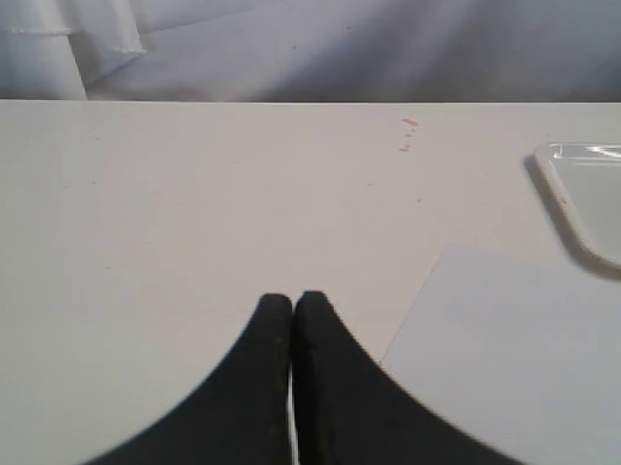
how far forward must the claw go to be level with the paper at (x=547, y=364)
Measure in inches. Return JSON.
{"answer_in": 7.5}

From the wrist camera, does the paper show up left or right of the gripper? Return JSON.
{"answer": "right"}

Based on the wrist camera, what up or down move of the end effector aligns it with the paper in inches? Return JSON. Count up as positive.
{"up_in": -5.5}

